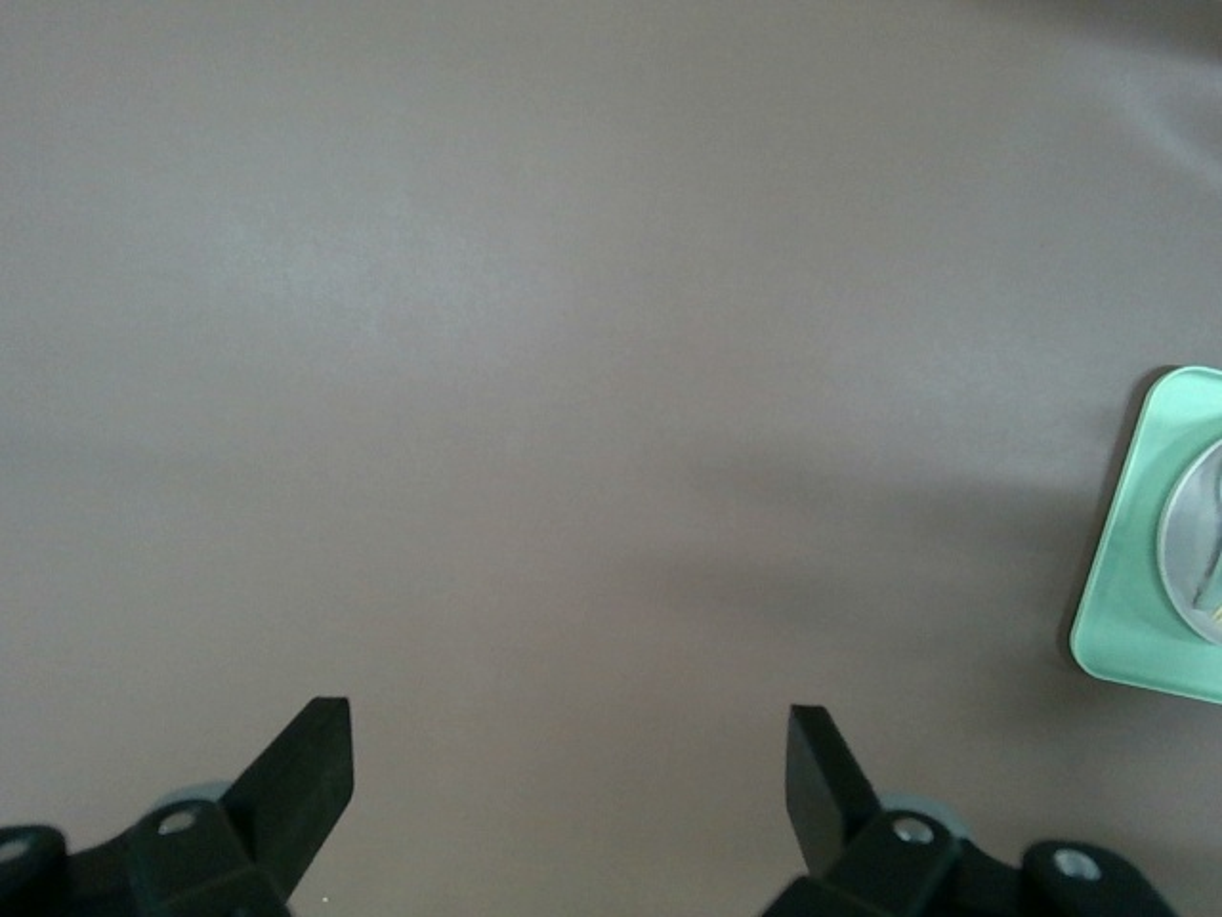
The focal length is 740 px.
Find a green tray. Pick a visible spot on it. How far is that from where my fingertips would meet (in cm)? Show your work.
Where the fingertips would meet: at (570, 746), depth ≈ 16.4 cm
Green tray: at (1131, 639), depth ≈ 61.6 cm
Forward = object depth − fingertip depth = 61.6 − 16.4 = 45.2 cm
Right of the fingertips ≈ 44.2 cm
Down from the fingertips ≈ 8.3 cm
Distance = √(forward² + right² + down²) = √(45.2² + 44.2² + 8.3²) = 63.8 cm
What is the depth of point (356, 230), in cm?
56.3
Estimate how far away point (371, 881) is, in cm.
62.9
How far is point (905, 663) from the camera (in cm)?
61.8
